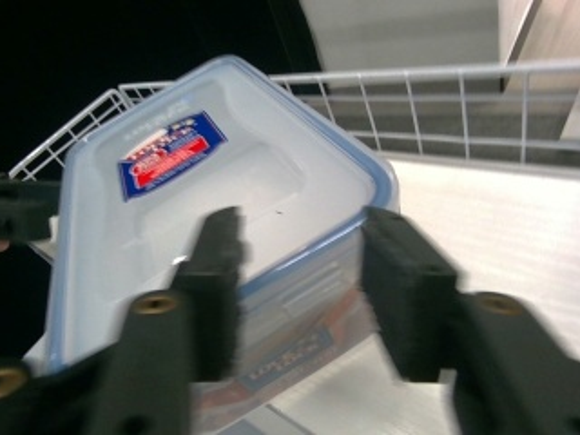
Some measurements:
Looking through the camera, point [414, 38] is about 1598 mm away.
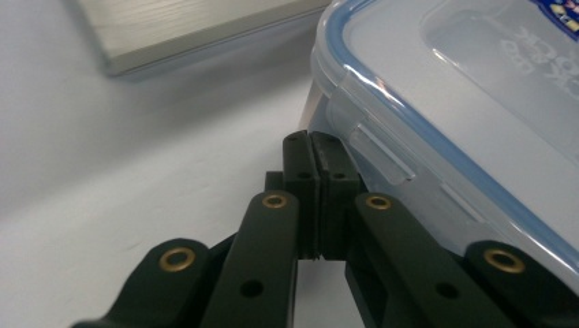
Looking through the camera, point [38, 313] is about 99 mm away.
